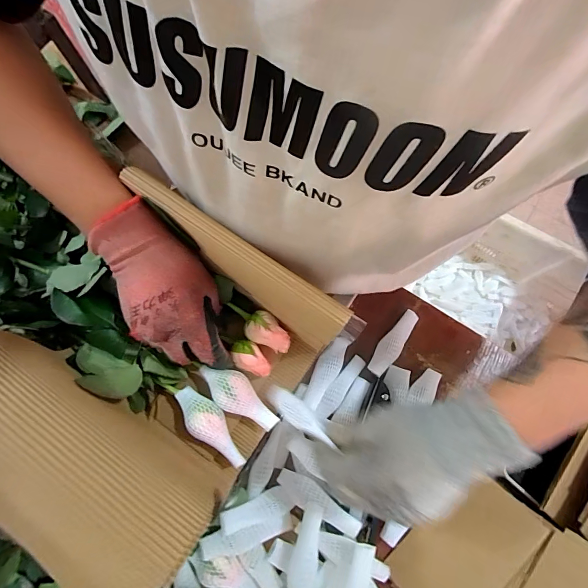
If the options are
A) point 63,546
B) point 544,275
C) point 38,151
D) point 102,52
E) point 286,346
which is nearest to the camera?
point 102,52

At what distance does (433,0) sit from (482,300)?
117.2 cm

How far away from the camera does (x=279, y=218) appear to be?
24.2cm

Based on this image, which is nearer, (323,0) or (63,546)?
(323,0)

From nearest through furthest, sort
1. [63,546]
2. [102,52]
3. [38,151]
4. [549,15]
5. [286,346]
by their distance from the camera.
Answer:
[549,15] → [102,52] → [63,546] → [38,151] → [286,346]

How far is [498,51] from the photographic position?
0.114 metres

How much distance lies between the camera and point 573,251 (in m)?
0.927

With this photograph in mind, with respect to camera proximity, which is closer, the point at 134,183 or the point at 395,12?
the point at 395,12

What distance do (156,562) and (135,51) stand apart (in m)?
0.267

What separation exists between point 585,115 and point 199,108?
17.3 centimetres

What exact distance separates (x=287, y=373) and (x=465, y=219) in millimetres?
212

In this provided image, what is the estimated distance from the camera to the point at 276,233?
257mm

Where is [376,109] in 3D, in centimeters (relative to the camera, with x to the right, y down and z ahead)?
(3.3, -7.3, 14.1)

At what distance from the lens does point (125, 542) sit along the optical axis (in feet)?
0.713

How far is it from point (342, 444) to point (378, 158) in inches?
8.82

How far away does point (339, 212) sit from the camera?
0.210 m

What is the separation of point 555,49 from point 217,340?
26.7 cm

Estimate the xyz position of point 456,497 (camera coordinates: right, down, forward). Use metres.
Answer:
(0.115, 0.144, 0.254)

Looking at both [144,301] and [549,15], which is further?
[144,301]

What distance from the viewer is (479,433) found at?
9.24 inches

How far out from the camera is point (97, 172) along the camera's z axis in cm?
27.3

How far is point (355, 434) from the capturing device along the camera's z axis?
0.965 ft

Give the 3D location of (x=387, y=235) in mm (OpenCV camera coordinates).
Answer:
(60, -38, 231)
